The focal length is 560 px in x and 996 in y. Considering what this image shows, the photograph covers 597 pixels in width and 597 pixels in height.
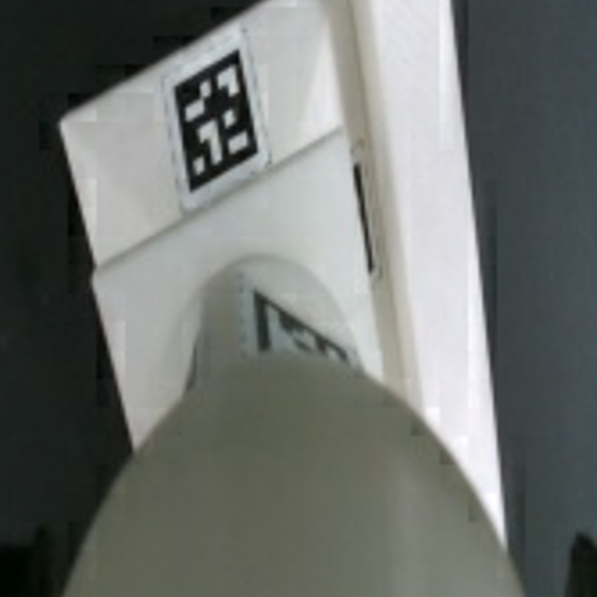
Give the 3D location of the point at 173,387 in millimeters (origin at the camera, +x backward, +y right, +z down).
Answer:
(-119, -27, 11)

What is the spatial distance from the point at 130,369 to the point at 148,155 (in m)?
0.050

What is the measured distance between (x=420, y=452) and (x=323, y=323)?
1.86 inches

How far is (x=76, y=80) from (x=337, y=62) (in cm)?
7.7

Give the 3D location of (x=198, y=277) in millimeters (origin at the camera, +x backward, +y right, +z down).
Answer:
(-115, -21, -2)

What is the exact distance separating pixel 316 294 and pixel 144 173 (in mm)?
65

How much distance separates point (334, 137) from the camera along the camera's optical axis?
0.378ft

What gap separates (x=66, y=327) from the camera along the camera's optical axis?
179mm

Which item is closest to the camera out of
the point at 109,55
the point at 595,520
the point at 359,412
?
the point at 359,412

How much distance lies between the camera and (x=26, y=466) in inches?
7.29

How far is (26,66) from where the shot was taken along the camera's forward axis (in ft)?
0.535

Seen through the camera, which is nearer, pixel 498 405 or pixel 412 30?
pixel 412 30

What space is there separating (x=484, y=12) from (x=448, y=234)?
4.9cm

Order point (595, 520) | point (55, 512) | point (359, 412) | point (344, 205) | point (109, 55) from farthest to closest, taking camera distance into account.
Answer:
1. point (595, 520)
2. point (55, 512)
3. point (109, 55)
4. point (344, 205)
5. point (359, 412)

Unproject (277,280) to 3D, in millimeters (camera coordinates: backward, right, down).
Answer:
(-112, -4, -2)

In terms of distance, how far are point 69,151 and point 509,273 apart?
0.471ft

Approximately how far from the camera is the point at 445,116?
15.1cm

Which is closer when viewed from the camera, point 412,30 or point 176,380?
point 176,380

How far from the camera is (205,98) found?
157mm

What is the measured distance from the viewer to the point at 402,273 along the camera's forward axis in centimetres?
16.0

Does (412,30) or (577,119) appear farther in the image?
(577,119)

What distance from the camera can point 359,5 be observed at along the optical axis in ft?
0.500

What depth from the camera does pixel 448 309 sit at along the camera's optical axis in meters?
0.162
